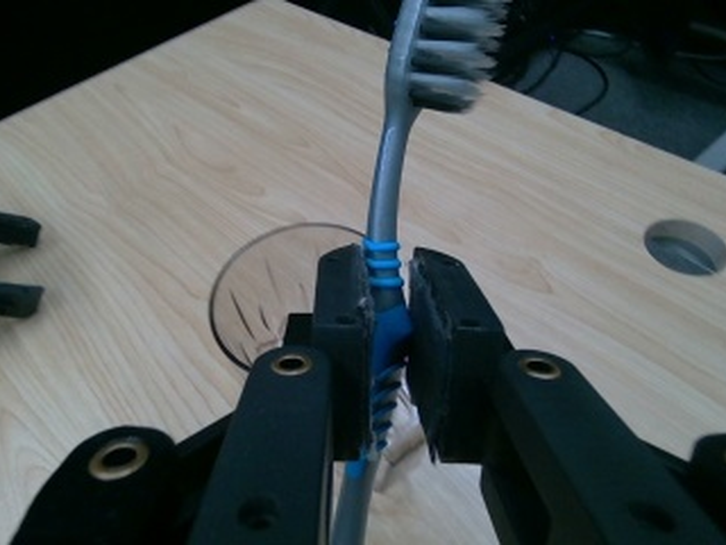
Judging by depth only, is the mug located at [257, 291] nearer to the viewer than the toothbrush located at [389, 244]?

no

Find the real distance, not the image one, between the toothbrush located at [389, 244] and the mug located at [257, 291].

14.0cm

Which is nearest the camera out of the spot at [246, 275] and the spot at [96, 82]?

the spot at [246, 275]

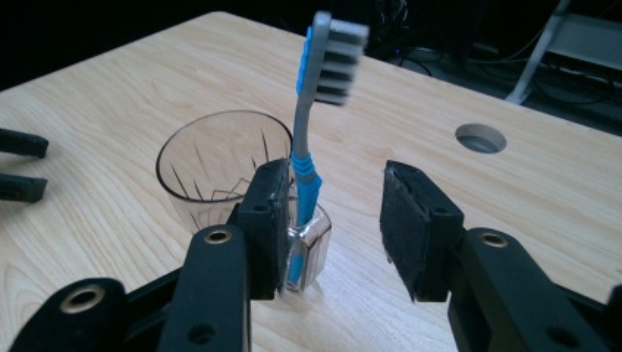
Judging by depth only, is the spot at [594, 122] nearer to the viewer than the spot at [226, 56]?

no

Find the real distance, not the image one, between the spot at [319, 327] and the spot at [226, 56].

42.1cm

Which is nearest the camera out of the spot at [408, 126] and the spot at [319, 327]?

the spot at [319, 327]

